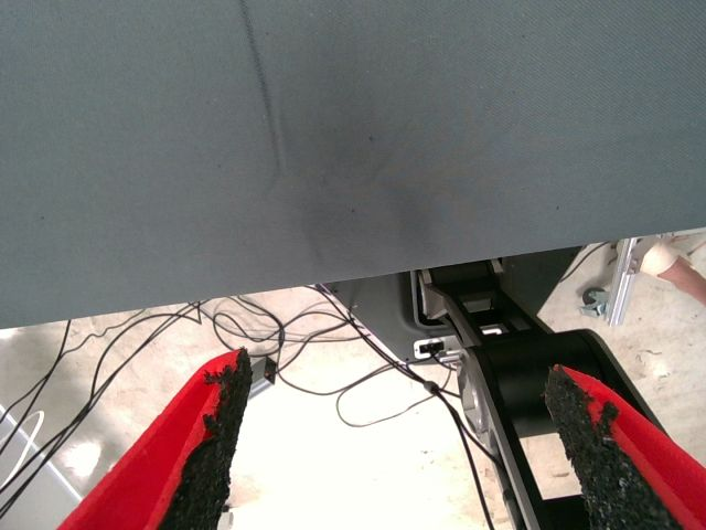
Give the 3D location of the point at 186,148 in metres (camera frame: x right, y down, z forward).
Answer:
(-0.083, -0.058, 0.205)

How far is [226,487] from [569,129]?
0.720 ft

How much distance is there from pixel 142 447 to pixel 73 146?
7.51 inches

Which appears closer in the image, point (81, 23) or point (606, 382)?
point (81, 23)

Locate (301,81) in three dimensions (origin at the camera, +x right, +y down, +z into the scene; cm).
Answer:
(-2.7, -8.5, 19.4)

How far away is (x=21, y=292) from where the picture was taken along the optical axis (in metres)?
0.24

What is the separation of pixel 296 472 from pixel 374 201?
1838mm

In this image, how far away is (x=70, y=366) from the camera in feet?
4.52

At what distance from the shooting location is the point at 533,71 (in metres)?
0.20

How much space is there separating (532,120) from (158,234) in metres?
0.20

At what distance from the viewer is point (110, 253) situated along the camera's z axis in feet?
0.76

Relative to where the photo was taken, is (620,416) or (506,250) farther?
(506,250)

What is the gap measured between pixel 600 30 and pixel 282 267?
194 millimetres

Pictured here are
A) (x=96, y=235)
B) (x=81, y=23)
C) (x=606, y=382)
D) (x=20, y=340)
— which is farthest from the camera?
(x=20, y=340)

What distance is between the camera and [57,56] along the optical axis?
0.593 ft

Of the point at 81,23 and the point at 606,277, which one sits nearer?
the point at 81,23

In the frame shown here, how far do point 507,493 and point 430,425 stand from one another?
1.32 metres

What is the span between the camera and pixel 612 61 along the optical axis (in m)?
0.20

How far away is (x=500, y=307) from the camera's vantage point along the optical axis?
31.90 inches

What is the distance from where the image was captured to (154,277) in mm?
241

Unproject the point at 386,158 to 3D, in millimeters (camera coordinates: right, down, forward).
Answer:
(13, -56, 216)

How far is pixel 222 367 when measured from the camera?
8.3cm

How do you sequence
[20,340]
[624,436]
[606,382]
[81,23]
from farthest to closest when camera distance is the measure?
[20,340]
[606,382]
[81,23]
[624,436]
